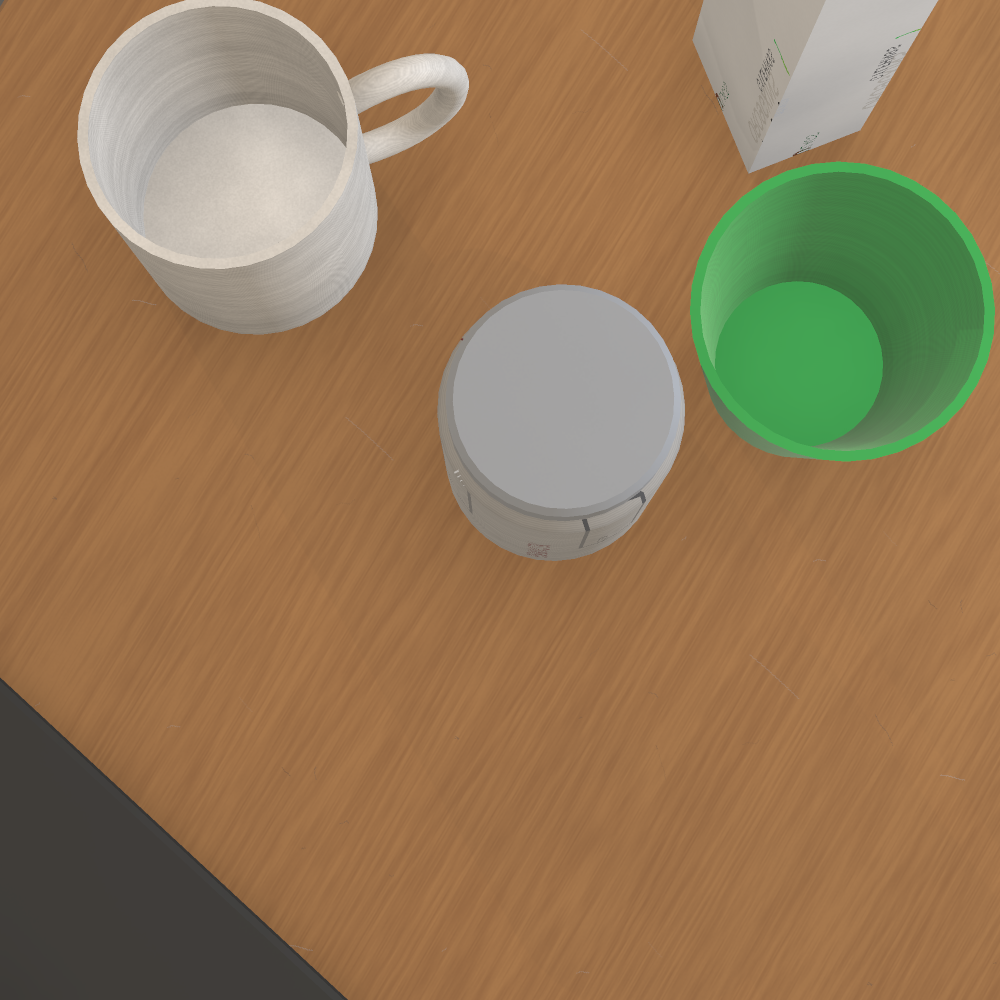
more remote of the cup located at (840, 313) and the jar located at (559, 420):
the cup
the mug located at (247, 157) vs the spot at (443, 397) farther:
the mug located at (247, 157)
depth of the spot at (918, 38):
682 mm
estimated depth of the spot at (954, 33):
682 mm
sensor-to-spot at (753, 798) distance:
653 mm
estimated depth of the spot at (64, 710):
656 mm
